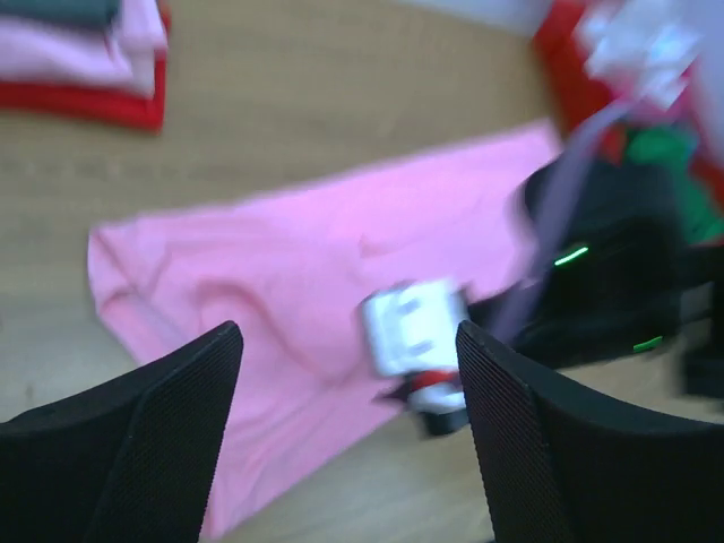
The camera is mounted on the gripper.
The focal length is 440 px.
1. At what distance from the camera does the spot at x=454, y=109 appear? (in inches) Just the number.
23.9
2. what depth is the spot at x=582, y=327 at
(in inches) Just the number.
9.5
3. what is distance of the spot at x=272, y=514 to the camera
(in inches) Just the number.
14.3
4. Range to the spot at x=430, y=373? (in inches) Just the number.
7.9
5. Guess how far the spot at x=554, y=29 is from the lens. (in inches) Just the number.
27.2
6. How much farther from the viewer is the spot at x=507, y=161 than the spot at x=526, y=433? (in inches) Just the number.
21.0
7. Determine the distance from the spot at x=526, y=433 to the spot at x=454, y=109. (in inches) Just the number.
23.3
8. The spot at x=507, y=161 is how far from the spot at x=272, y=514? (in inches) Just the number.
20.5
